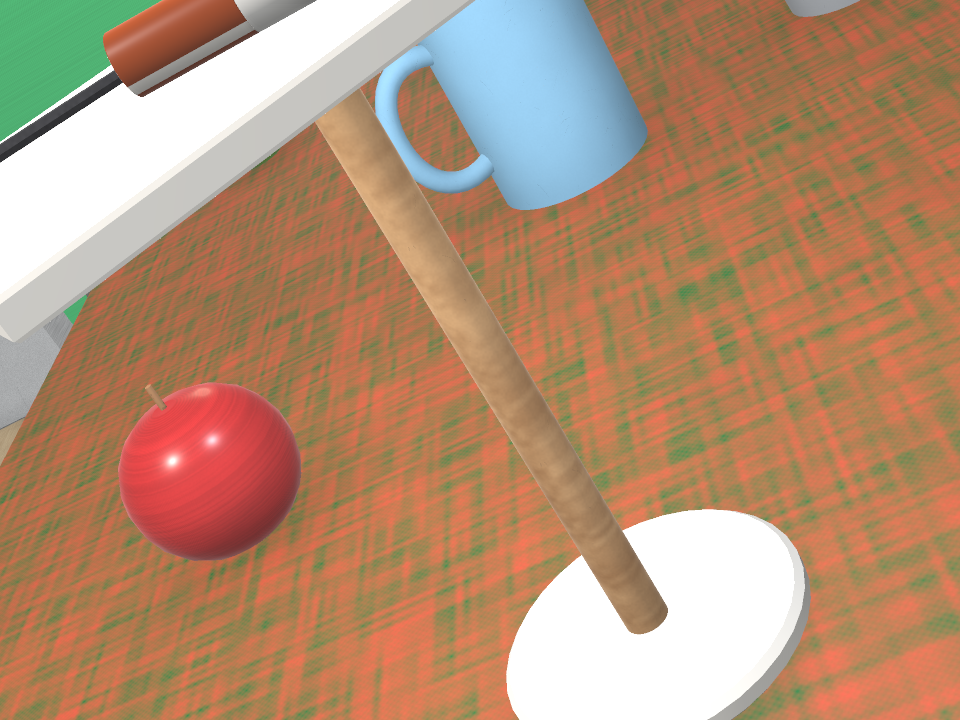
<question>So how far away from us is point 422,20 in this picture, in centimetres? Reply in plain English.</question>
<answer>I'd say 24.9 cm.</answer>
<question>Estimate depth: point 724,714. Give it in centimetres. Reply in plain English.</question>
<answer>The camera is 34.2 cm from point 724,714.</answer>
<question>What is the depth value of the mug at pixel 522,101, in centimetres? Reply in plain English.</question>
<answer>That's 62.8 cm.</answer>
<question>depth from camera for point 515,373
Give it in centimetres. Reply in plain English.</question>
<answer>Estimated at 33.8 cm.</answer>
